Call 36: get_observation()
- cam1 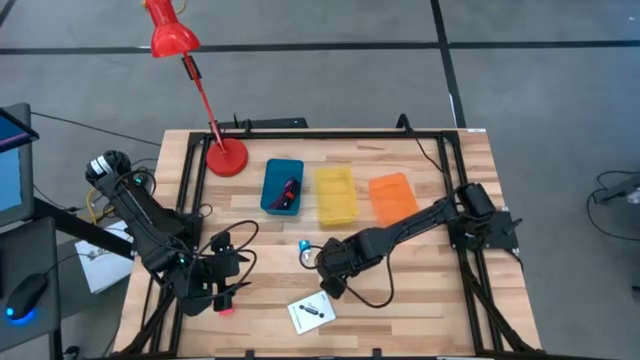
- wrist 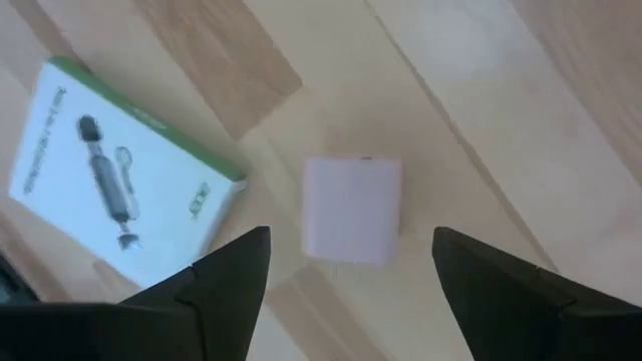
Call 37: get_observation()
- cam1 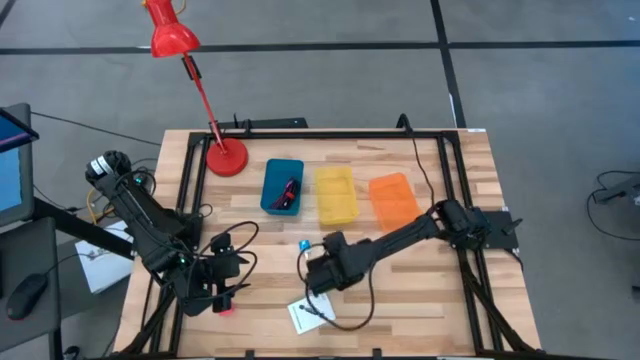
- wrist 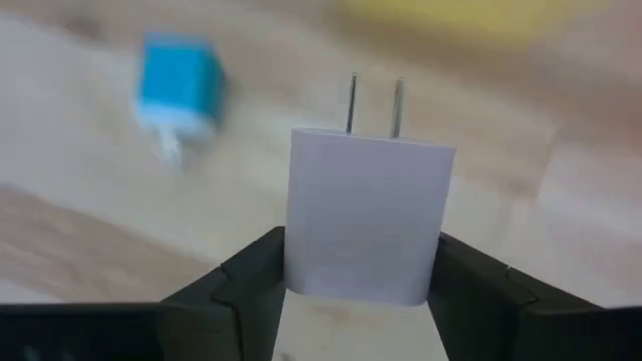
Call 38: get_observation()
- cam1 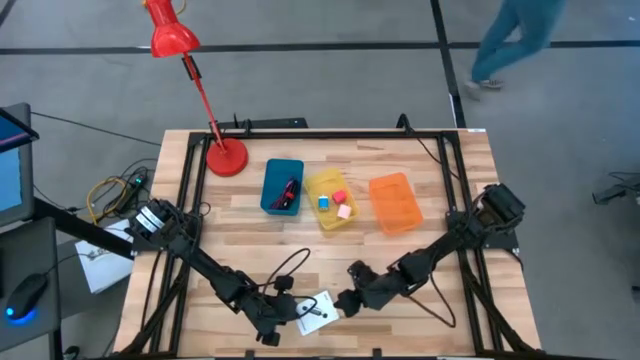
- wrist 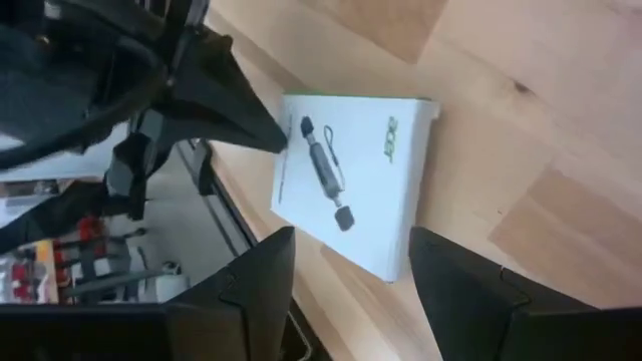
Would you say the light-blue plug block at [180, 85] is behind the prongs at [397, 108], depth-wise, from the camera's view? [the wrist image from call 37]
no
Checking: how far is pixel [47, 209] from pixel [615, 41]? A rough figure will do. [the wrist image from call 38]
About 68 centimetres apart.
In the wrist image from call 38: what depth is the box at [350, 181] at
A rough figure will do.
Roughly 18 centimetres.
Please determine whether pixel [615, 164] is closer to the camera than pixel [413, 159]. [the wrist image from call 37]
no
